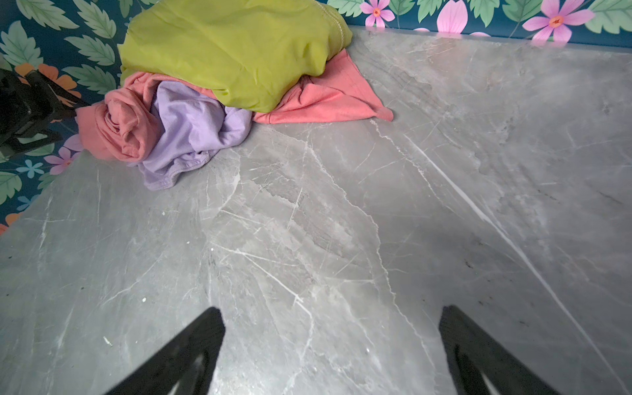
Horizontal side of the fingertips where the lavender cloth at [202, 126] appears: left
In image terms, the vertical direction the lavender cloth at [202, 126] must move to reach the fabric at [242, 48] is up.
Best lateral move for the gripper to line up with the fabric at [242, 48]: left.
